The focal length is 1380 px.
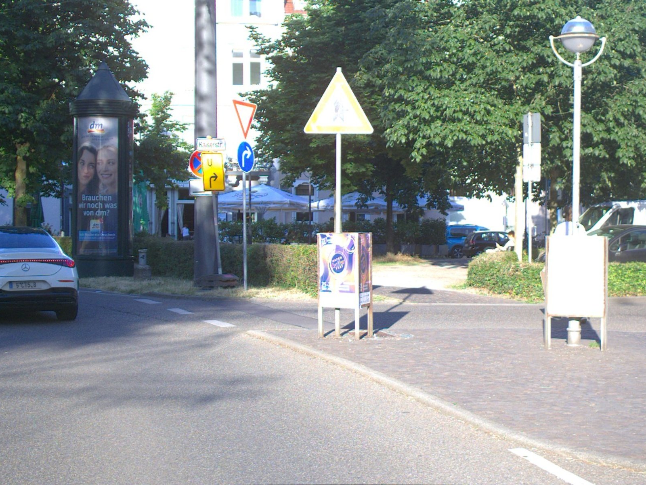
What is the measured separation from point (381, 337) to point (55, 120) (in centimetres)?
2137

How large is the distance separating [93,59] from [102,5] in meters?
1.46

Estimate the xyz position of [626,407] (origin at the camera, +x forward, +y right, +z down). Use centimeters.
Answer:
(1132, 249, 135)

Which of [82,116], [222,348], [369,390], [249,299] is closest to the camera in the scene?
[369,390]

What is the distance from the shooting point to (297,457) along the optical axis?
9043mm

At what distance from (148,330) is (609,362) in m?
7.46

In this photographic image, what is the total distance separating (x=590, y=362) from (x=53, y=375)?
5.64m

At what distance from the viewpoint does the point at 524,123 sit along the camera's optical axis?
31.4m

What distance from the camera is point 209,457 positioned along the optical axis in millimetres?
9192

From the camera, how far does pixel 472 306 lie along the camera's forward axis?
24.9 m

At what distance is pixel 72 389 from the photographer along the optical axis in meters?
13.0

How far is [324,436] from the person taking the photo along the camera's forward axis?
10.1m

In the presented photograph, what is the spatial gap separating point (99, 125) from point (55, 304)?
15.0m

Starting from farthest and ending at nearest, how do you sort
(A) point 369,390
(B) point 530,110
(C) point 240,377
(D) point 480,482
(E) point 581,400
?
(B) point 530,110 > (C) point 240,377 > (A) point 369,390 > (E) point 581,400 > (D) point 480,482

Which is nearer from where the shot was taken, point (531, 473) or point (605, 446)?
point (531, 473)

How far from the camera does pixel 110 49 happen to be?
36.9m

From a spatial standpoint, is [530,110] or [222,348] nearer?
[222,348]

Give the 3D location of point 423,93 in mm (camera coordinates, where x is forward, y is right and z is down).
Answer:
(31581, 2295, -3391)

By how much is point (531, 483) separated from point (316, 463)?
150 centimetres

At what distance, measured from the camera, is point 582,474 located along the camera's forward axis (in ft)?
27.3

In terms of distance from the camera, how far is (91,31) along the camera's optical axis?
3631 cm

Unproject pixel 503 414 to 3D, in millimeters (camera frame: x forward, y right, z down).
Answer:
(10764, 1408, 1331)
